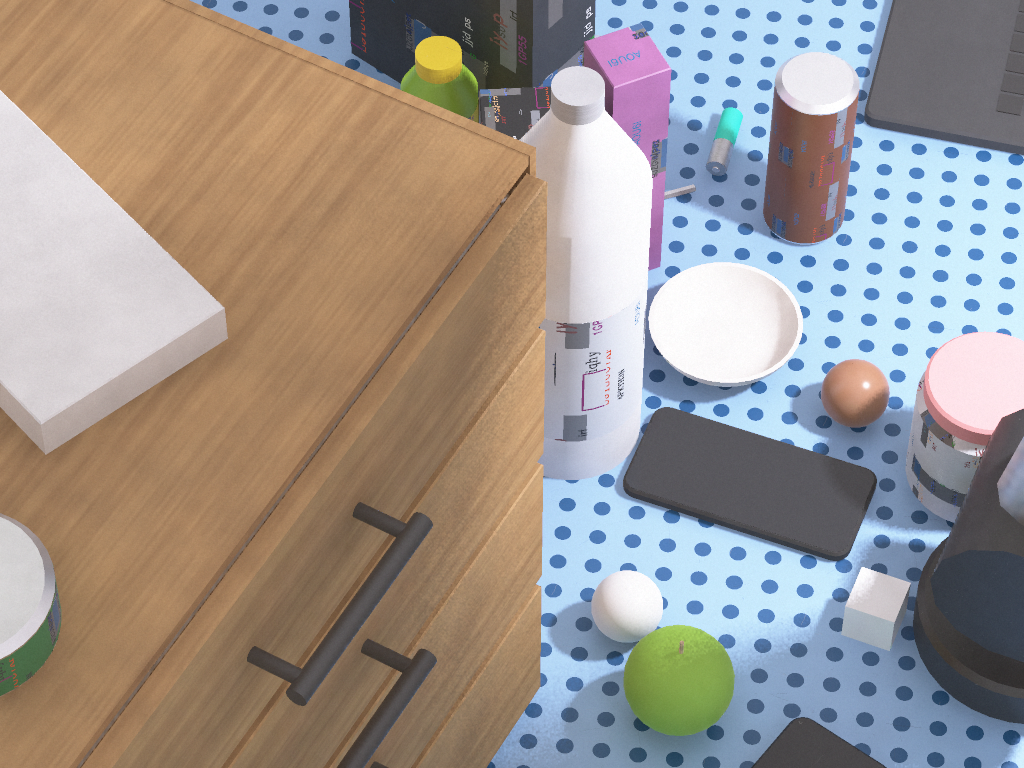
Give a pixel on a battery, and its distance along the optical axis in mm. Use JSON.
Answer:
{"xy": [724, 141], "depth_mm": 2275}

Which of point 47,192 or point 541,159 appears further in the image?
point 541,159

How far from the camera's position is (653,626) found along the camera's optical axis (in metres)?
2.03

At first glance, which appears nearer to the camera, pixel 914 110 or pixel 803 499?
pixel 803 499

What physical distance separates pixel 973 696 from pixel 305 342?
58.9cm

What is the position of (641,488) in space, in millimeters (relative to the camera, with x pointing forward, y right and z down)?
(2109, 80, 64)

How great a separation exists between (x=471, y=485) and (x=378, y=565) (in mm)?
174

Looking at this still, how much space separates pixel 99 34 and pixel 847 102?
597 mm

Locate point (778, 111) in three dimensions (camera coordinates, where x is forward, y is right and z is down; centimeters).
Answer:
(215.5, 16.7, -17.1)

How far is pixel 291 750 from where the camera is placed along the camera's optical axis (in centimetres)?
166.2

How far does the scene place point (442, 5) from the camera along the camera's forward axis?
222.9 centimetres

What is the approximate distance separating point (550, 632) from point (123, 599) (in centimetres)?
58.7

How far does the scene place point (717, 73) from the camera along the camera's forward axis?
2.33 meters

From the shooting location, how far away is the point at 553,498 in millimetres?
2114

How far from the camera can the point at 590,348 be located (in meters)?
2.02

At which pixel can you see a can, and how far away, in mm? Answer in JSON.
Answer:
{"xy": [810, 147], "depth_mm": 2159}

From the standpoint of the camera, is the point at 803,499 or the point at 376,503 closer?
the point at 376,503

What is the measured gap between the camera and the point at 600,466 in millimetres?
2118

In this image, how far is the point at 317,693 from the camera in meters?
1.66
